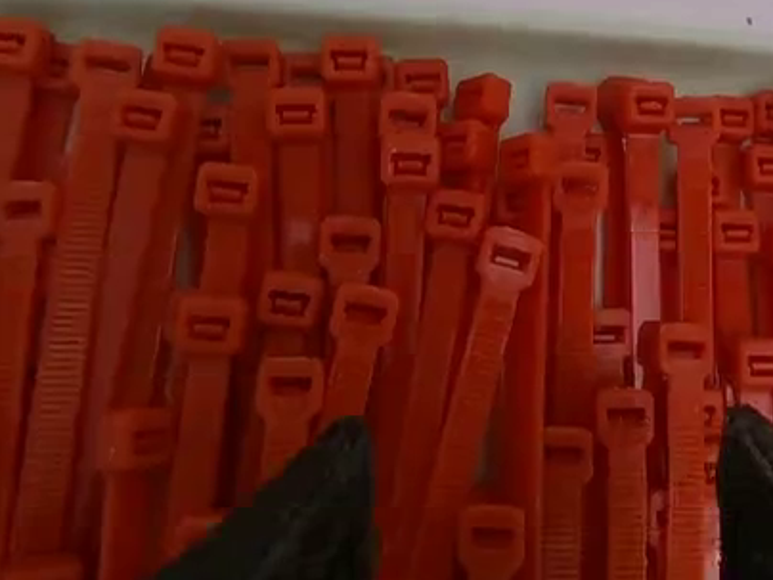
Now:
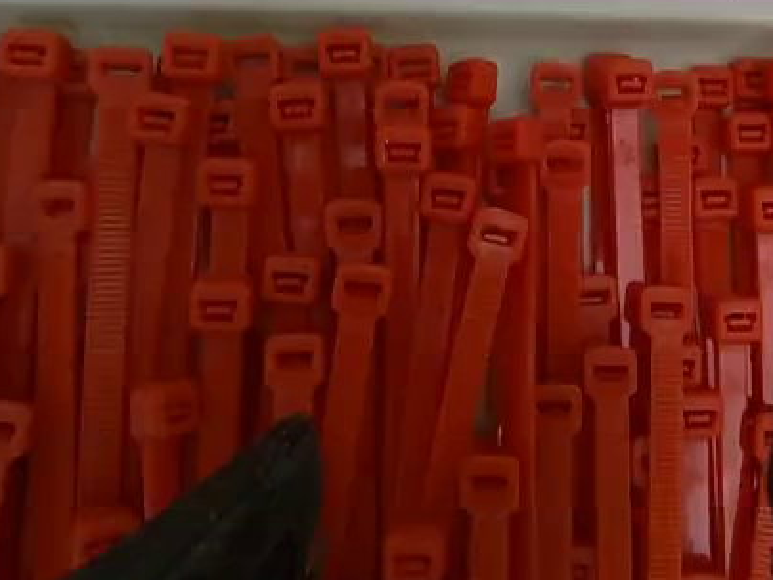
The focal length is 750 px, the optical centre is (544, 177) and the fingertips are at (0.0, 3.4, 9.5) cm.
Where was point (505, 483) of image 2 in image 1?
[510, 537]
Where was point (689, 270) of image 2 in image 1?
[709, 308]
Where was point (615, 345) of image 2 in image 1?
[629, 387]
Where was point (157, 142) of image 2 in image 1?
[141, 142]
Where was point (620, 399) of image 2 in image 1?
[636, 446]
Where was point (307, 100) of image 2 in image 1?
[308, 106]
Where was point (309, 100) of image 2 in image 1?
[310, 106]
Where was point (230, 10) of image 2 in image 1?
[230, 10]
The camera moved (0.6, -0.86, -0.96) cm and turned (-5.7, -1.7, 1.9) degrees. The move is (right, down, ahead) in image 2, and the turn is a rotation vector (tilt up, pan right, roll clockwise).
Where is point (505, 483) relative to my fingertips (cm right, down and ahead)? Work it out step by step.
Same point in image 1: (510, 537)
Lens distortion: small
Without the rotation = (510, 537) rotated by (5.7, 1.7, -1.9) degrees = (543, 449)
Parallax in x = 543 - 505 = 38 px
Pixels from centre = 543 - 544 = -1 px
Depth = (focal length * move right - pixels from centre * move ahead) / parallax = (750 * 0.6 - (-1) * (-0.96)) / 38 = (450 - 0.96) / 38 = 449.04 / 38 = 11.8 cm
Right of the camera = (x - centre x) * depth / focal length = (505 - 544) * 11.8 / 750 = -0.6 cm
Down from the camera = (y - centre y) * depth / focal length = (483 - 177) * 11.8 / 750 = 4.8 cm
Offset = (right, down, depth) - fingertips = (-0.6, 4.8, 11.8) - (0.0, 3.4, 9.5) = (-0.6, 1.4, 2.3) cm
Between the fingers? no
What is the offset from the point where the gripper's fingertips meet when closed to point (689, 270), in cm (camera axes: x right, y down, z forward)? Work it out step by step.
Same point in image 1: (709, 308)
Lens distortion: small
Without the rotation = (709, 308) rotated by (5.7, 1.7, -1.9) degrees = (733, 227)
Parallax in x = 733 - 689 = 44 px
Pixels from centre = 733 - 544 = 189 px
Depth = (focal length * move right - pixels from centre * move ahead) / parallax = (750 * 0.6 - 189 * (-0.96)) / 44 = (450 - (-181.44)) / 44 = 631.44 / 44 = 14.4 cm
Right of the camera = (x - centre x) * depth / focal length = (689 - 544) * 14.4 / 750 = 2.8 cm
Down from the camera = (y - centre y) * depth / focal length = (270 - 177) * 14.4 / 750 = 1.8 cm
Offset = (right, down, depth) - fingertips = (2.8, 1.8, 14.4) - (0.0, 3.4, 9.5) = (2.8, -1.6, 4.9) cm
Between the fingers? no
